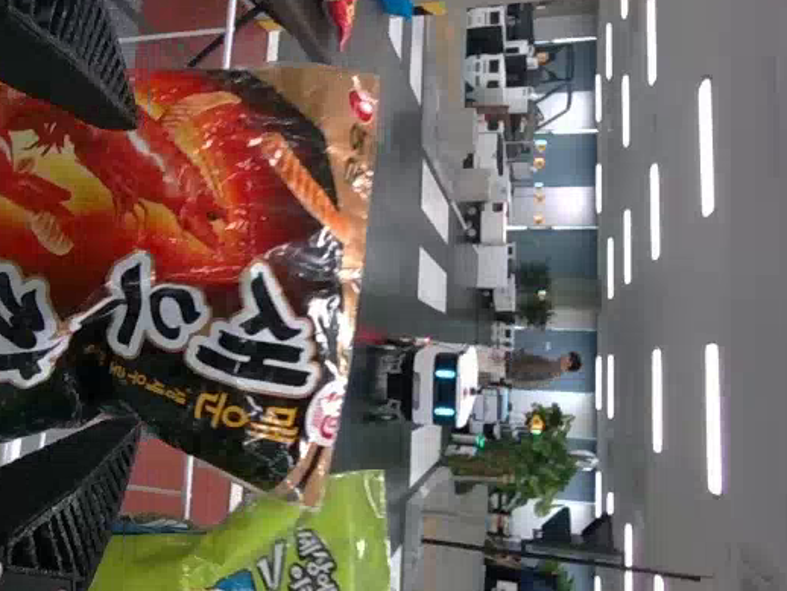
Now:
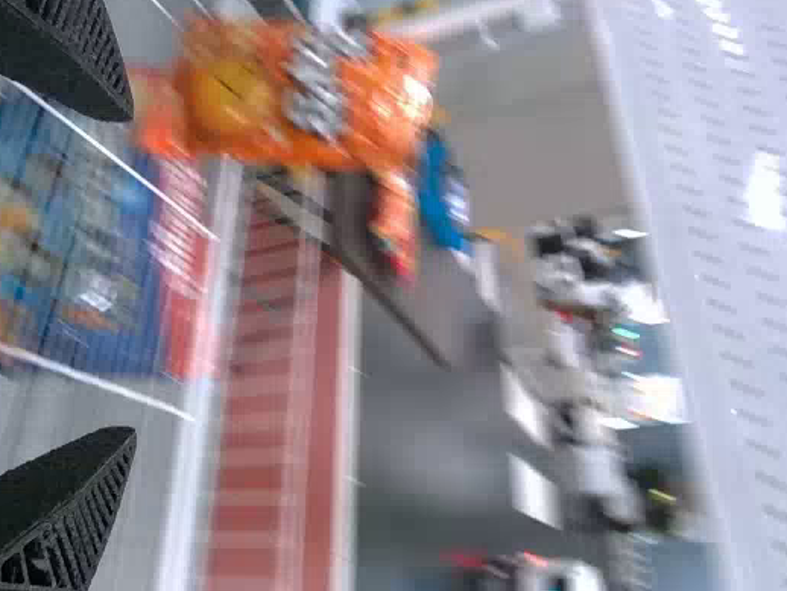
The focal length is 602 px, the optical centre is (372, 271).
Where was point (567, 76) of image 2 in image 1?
out of view
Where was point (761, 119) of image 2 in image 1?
out of view
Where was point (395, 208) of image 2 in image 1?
out of view
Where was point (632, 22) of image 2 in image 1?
out of view
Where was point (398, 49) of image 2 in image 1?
out of view
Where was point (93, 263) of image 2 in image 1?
out of view
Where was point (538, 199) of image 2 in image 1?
out of view
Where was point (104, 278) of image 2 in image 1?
out of view
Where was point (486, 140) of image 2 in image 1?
out of view
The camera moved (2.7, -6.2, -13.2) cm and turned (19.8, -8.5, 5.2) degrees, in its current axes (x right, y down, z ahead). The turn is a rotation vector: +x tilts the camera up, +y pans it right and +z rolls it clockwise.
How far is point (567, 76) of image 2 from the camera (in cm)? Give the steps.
Same point in image 1: out of view, so can't triangulate
Depth ≈ 184.6 cm
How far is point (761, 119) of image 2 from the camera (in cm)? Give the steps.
Same point in image 1: out of view, so can't triangulate
Depth ≈ 37.1 cm
